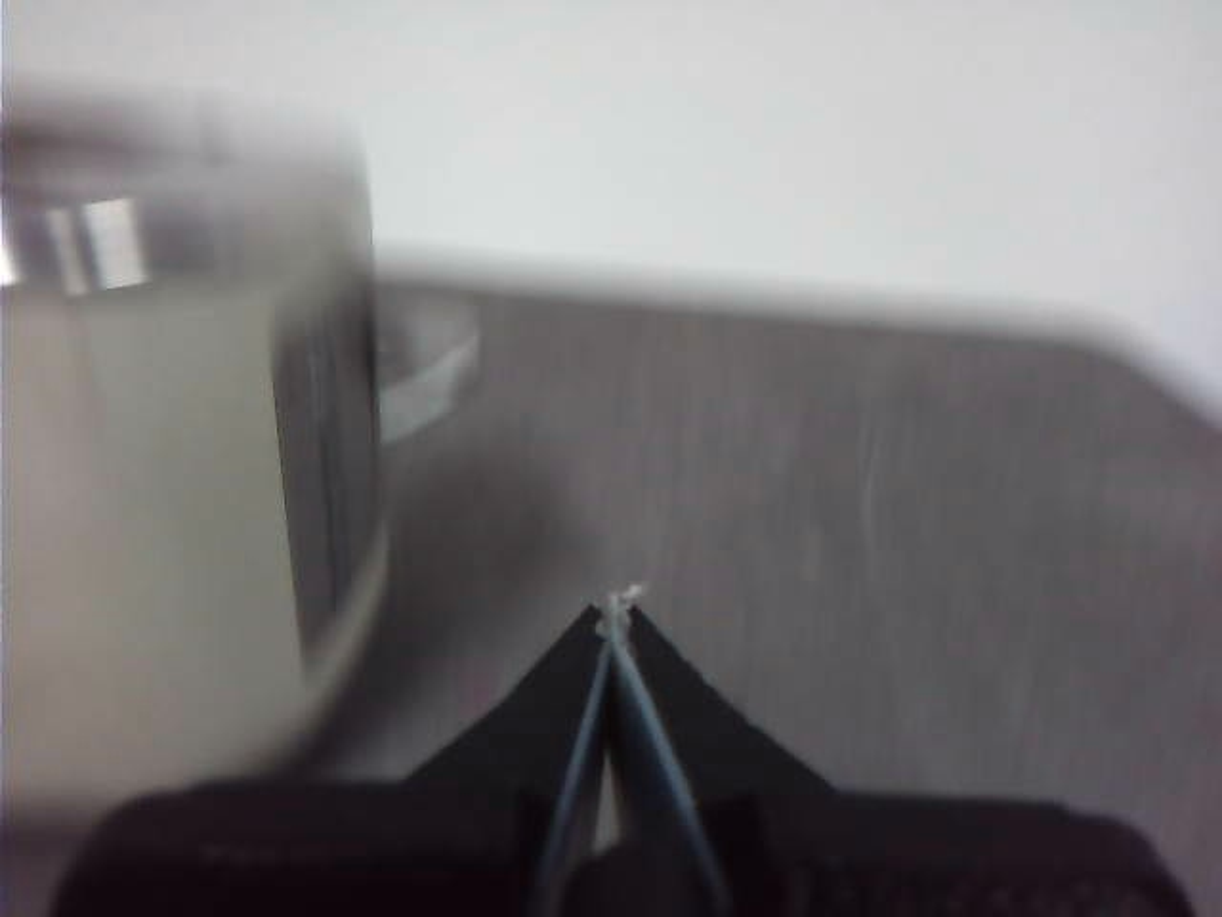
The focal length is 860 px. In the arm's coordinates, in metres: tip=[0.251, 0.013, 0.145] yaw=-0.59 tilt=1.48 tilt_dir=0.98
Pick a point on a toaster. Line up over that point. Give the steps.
Toaster: at (172, 497)
Going straight down, the gripper lands: below the picture
Offset right in the picture ≈ -0.098 m
Offset up in the picture ≈ 0.058 m
Picture right, in the arm's axes = (cos(yaw), sin(yaw)) = (cos(-0.59), sin(-0.59)) = (0.831, -0.556)
Picture up, in the arm's axes = (-sin(yaw), cos(yaw)) = (0.556, 0.831)
Move = offset right * picture right + offset up * picture up = -0.098 * (0.831, -0.556) + 0.058 * (0.556, 0.831) = (-0.049, 0.103) m
Target = tip + move = (0.251, 0.013) + (-0.049, 0.103) = (0.202, 0.116) m
Distance to move = sqrt((-0.049)^2 + 0.103^2) = 0.114 m
Lined up already (within 0.02 m)? 0.114 >= 0.02, so no
